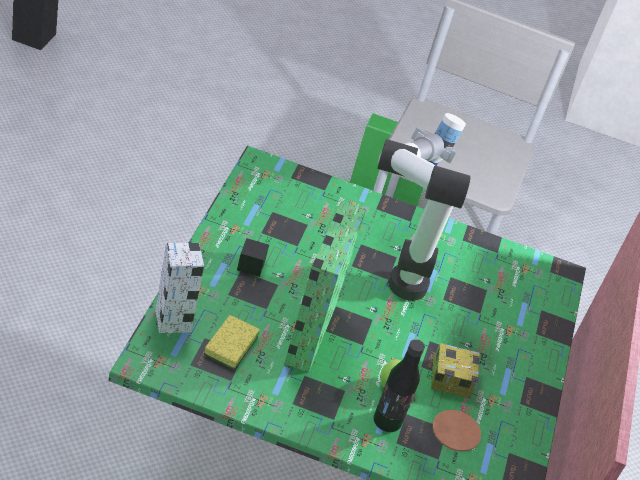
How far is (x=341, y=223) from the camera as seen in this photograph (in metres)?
2.355

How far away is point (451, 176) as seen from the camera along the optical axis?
2366mm

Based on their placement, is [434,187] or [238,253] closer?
[434,187]

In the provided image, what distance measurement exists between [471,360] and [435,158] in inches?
23.58

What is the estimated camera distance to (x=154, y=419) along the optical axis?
333.8 centimetres

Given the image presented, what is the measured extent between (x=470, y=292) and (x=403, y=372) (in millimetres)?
505

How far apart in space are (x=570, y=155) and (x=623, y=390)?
259.4cm

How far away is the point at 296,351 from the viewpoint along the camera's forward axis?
7.904 ft

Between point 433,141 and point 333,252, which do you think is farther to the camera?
point 433,141

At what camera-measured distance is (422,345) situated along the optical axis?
2.240 metres

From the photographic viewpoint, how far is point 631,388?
2.199 meters

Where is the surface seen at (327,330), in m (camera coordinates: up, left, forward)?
(-0.194, -0.016, 2.537)

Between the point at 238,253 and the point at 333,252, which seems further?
the point at 238,253

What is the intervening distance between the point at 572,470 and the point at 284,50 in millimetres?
2780

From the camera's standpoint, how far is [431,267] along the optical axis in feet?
8.504

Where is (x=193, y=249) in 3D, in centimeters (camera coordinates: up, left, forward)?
(-1.9, 25.1, 234.8)

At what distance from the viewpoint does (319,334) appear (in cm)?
236.0

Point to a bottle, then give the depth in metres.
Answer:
(399,389), 2.282 metres
